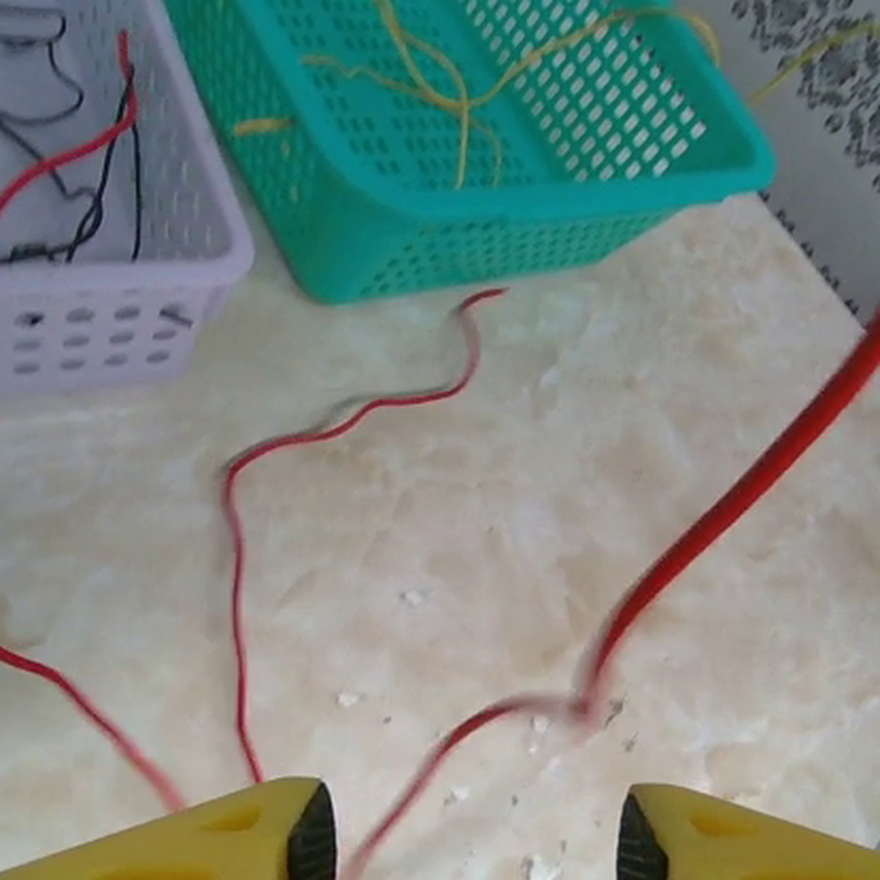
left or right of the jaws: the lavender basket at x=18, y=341 left
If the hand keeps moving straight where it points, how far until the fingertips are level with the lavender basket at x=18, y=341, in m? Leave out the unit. 0.196
